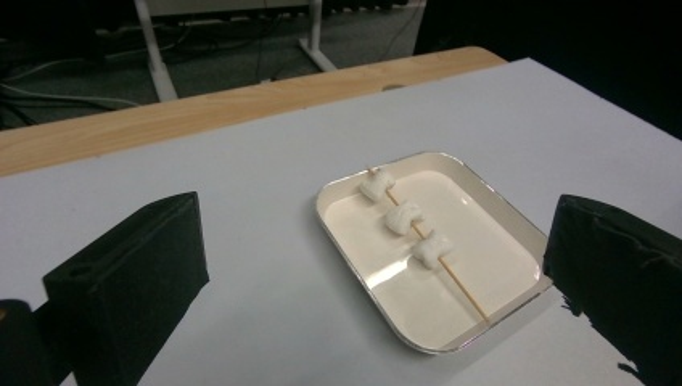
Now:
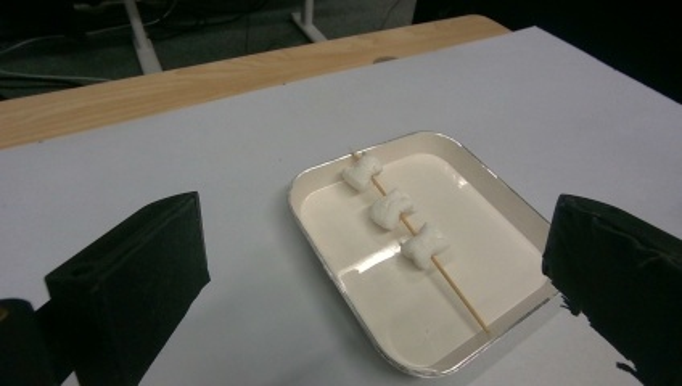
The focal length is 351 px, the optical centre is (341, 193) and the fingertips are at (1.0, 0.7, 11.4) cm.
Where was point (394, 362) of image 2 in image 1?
[409, 342]
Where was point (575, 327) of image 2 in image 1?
[563, 319]
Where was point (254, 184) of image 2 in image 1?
[283, 195]
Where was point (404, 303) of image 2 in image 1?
[416, 296]
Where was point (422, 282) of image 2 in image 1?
[431, 279]
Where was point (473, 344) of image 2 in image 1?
[475, 331]
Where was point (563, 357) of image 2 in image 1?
[554, 344]
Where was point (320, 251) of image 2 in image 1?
[344, 251]
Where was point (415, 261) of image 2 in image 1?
[425, 261]
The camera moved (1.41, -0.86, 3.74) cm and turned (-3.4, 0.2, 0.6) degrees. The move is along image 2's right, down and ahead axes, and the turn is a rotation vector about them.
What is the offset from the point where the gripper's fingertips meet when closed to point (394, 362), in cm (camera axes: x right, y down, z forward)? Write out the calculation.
In image 1: (409, 342)
Lens distortion: small
Without the rotation = (409, 342) rotated by (3.4, -0.2, -0.6) degrees = (408, 317)
Parallax in y = 317 - 362 = -45 px
Pixels from centre = 317 - 193 = 124 px
Depth = (focal length · move down - pixels from centre · move ahead) / parallax = (351 · (-0.86) - 124 · 3.74) / (-45) = (-301.86 - 463.76) / (-45) = -765.62 / (-45) = 17.0 cm
Right of the camera = (x - centre x) · depth / focal length = (394 - 341) · 17.0 / 351 = 2.6 cm
Down from the camera = (y - centre y) · depth / focal length = (362 - 193) · 17.0 / 351 = 8.2 cm
Offset = (right, down, depth) - fingertips = (2.6, 8.2, 17.0) - (1.0, 0.7, 11.4) = (1.6, 7.5, 5.6) cm
Between the fingers? no
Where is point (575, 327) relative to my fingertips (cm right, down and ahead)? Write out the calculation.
In image 1: (563, 319)
Lens distortion: small
Without the rotation = (563, 319) rotated by (3.4, -0.2, -0.6) degrees = (558, 293)
Parallax in y = 293 - 327 = -34 px
Pixels from centre = 293 - 193 = 100 px
Depth = (focal length · move down - pixels from centre · move ahead) / parallax = (351 · (-0.86) - 100 · 3.74) / (-34) = (-301.86 - 374) / (-34) = -675.86 / (-34) = 19.9 cm
Right of the camera ≈ 13.4 cm
Down from the camera ≈ 7.7 cm
Offset = (right, down, depth) - fingertips = (13.4, 7.7, 19.9) - (1.0, 0.7, 11.4) = (12.4, 7.0, 8.5) cm
Between the fingers? no
